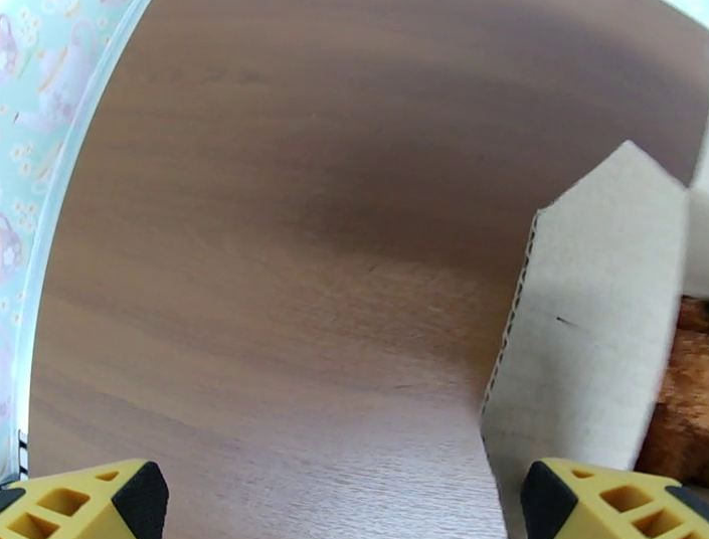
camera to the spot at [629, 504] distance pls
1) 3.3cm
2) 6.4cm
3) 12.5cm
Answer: 2
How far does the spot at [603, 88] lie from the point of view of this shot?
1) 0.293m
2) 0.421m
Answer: 1
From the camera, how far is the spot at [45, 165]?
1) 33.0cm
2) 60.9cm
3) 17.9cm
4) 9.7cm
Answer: 1
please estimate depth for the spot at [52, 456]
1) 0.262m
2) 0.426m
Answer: 1
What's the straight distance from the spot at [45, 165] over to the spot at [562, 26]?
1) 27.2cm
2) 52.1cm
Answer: 2
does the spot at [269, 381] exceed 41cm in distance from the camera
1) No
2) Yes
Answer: 1
